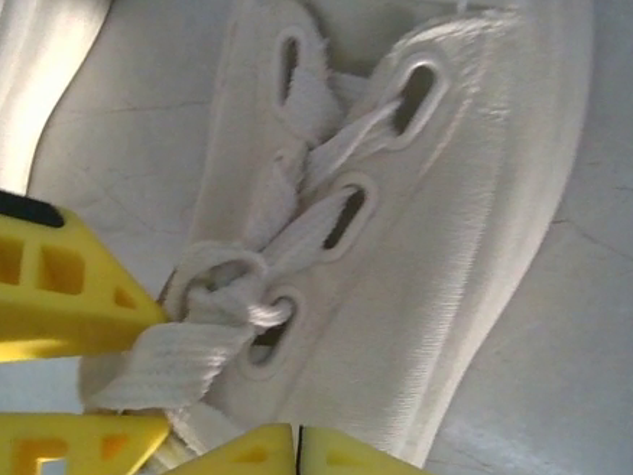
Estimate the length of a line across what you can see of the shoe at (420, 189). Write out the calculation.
True span ≈ 10.0 cm
Opposite edges: (213, 104), (540, 238)
Apparent span = √((540 − 213)² + (238 − 104)²) = 353 px
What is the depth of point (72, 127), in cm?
25.6
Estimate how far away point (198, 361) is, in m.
0.12
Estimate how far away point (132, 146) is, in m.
0.24
